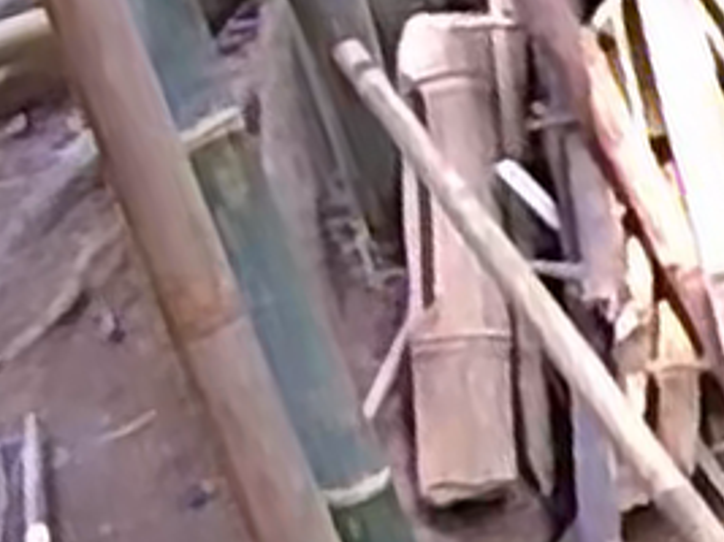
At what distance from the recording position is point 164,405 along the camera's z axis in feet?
6.513

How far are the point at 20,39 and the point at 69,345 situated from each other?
1.361ft

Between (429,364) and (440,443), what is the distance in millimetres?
72

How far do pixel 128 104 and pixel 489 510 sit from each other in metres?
0.791

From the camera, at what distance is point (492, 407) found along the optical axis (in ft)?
5.793

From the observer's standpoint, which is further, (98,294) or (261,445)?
(98,294)

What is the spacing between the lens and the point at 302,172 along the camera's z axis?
202.3 centimetres

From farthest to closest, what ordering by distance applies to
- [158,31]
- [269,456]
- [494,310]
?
[494,310] > [158,31] > [269,456]

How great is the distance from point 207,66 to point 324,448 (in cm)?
32.8

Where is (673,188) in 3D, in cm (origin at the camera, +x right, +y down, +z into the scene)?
(26.8, -7.1, 166.1)

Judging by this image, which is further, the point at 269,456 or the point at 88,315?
the point at 88,315

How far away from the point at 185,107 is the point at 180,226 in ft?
1.626

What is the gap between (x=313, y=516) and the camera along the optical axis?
1.118 m

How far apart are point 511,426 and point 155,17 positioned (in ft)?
1.595

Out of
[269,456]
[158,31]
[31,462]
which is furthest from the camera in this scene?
[31,462]

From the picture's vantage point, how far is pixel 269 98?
6.609 feet

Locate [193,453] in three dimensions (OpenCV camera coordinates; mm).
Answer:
(-162, 178, 1935)

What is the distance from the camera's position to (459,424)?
1.766 meters

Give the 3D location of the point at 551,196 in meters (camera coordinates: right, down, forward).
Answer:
(0.168, -0.066, 1.726)

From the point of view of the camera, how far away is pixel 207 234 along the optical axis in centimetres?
111.9

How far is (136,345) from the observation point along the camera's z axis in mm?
2025

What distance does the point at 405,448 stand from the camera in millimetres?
1808

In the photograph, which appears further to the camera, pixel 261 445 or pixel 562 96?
pixel 562 96
